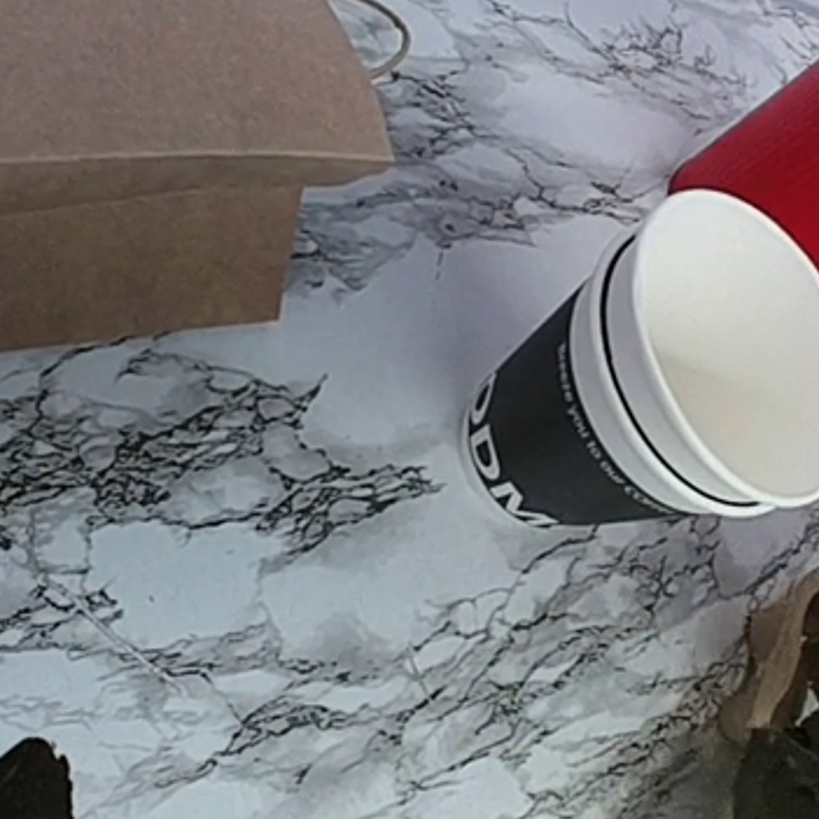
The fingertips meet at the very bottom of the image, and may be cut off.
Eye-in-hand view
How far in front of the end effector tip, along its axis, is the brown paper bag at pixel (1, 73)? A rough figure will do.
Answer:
Approximately 4 in.
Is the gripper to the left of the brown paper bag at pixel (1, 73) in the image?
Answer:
nope
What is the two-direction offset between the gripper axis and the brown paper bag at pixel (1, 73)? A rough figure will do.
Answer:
Left 3 in, up 3 in.
